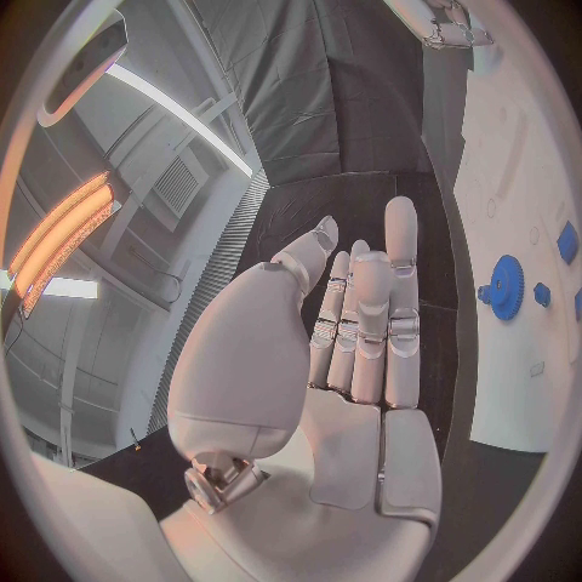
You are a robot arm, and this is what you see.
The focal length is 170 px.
Q1. What's the z-distance of the spot at column 238, row 233 from the camera? Report lengths in centimeters. Number only.
A1. 129

Q2. what depth is the spot at column 252, row 194 at
Report lengths in centimeters. Number only.
A2. 144

Q3. Am I right that the spot at column 147, row 332 is closer to the camera than the spot at column 376, row 176, or not? Return a boolean.
A3. False

Q4. Which would the camera see as farther away: the spot at column 335, row 163 or the spot at column 210, row 226?
A4. spot at column 210, row 226

Q5. How far back from the lens is the spot at column 269, row 109? Report lengths in centimeters. Number only.
A5. 90

